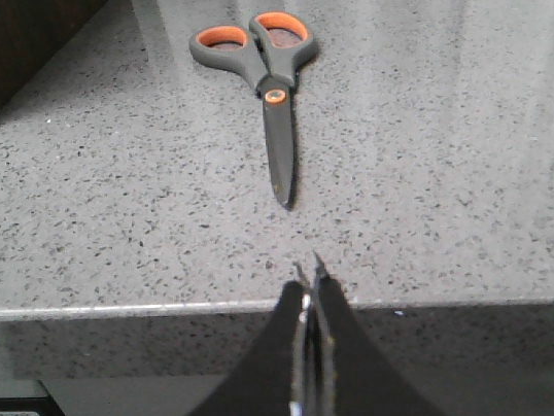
(1) Relative to the hand, does the box at (30, 4) fall on the left or right?
Solution: Left.
(2) Relative to the hand, does the scissors at (272, 77) fall on the left or right?
Solution: Left.
(3) Suppose you drive the end effector forward by 30 cm. Would you still come up short of the box at (30, 4)?
Solution: No.
(4) wrist camera vertical offset from the gripper's centerline to the scissors at (272, 77)
Solution: Up 2.5 cm.
(5) need the TCP aimed at the box at (30, 4), camera frame up or down?
Solution: Up.
(6) Guess how far the scissors at (272, 77) is from the lens.
Solution: 28.4 cm.
